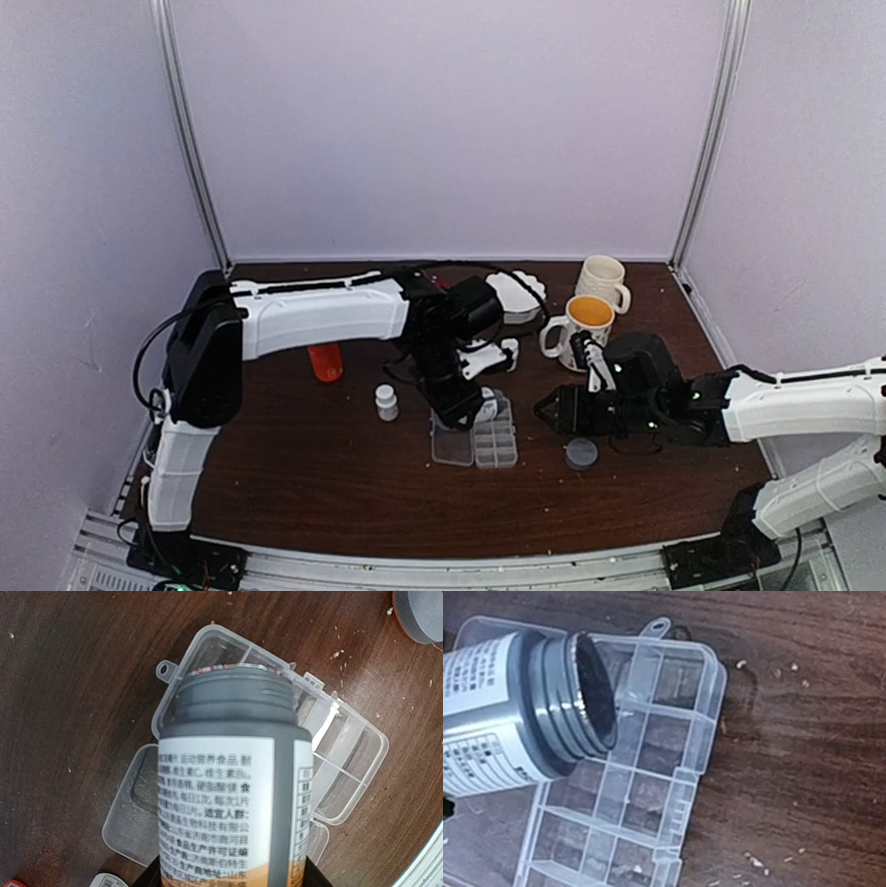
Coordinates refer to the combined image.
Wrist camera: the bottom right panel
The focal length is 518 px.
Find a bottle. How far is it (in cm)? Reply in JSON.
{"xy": [464, 711], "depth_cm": 15.3}
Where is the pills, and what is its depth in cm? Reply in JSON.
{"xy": [755, 859], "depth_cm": 17.4}
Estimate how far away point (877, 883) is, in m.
0.149
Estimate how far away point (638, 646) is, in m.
0.220
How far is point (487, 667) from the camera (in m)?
0.156
